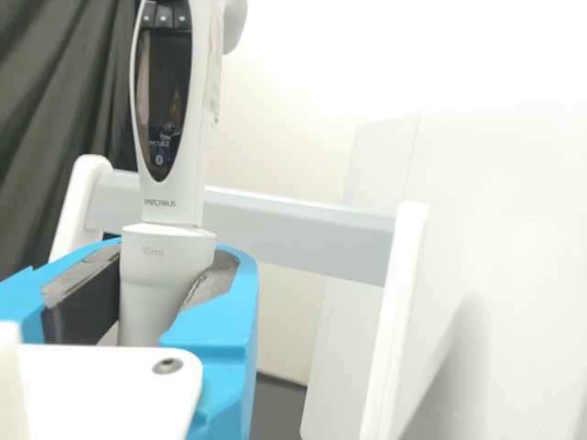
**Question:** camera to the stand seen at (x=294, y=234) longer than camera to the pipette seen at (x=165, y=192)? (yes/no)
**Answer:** Yes

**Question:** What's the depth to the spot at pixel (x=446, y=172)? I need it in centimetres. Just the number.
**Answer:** 34

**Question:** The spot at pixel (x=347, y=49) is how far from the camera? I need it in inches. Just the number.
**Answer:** 38

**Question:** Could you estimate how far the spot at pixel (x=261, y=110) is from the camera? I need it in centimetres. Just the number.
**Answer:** 104

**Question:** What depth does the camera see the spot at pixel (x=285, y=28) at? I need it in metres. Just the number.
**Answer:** 1.00

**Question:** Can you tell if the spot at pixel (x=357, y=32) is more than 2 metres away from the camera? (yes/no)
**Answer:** No

